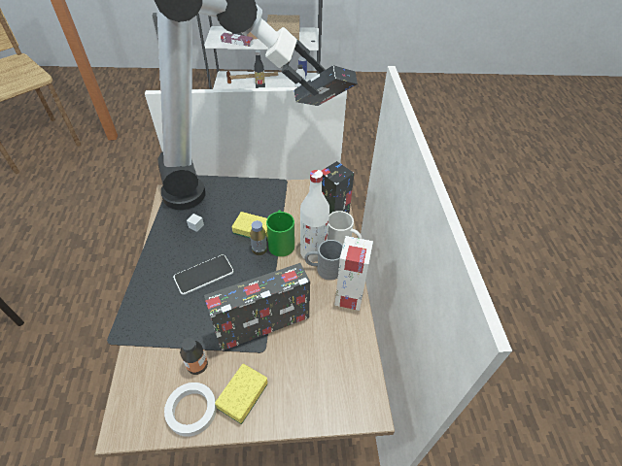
<question>Determine whether the point at (240, 297) is located at a distance greater than 57 centimetres from the camera. (yes/no)</question>
<answer>Yes.</answer>
<question>What's the z-distance of the point at (269, 309) from the camera?</question>
<answer>99.8 centimetres.</answer>
<question>How much distance separates the camera from the bottle seen at (314, 217)?</question>
<answer>109.4 centimetres.</answer>
<question>From where this photo was taken, how far away is the box seen at (337, 186)?</question>
<answer>117.9 centimetres.</answer>
<question>Need depth of the phone seen at (203, 275) from the camera.</question>
<answer>118.3 centimetres.</answer>
<question>How far is the point at (290, 204) to the phone seen at (203, 275)?</question>
<answer>37.1 centimetres.</answer>
